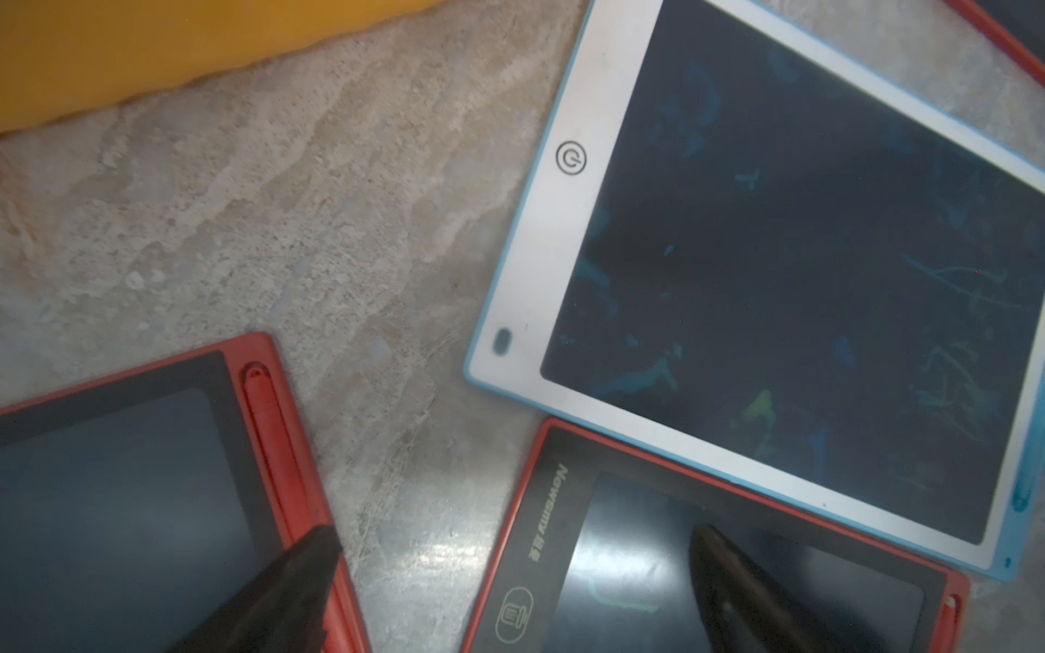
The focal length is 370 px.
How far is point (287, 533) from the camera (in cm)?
13.2
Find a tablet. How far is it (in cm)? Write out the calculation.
Pixel: (763, 297)
Edge pixels: (733, 480), (879, 78)
Size in the image = sqrt((879 - 733)**2 + (480 - 78)**2) = 428 px
Real size ~ 18.3 cm
Depth = focal length * real size / size in the image = 370 * 18.3 / 428 = 15.8 cm
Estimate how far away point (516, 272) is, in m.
0.143
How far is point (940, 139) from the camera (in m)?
0.169
